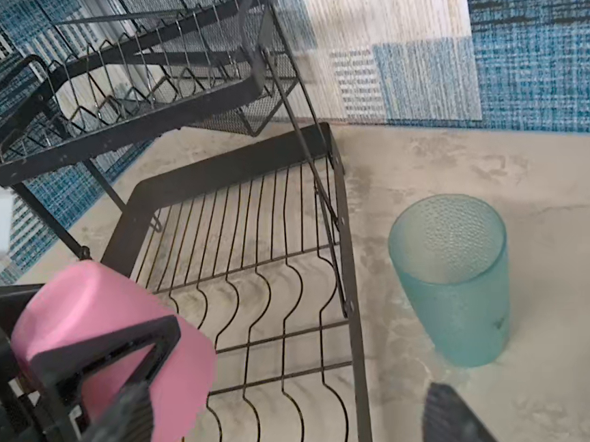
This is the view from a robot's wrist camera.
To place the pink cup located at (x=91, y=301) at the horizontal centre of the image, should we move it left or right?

right

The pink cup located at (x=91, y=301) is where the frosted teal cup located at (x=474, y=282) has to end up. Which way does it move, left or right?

left

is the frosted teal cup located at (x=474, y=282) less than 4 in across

yes

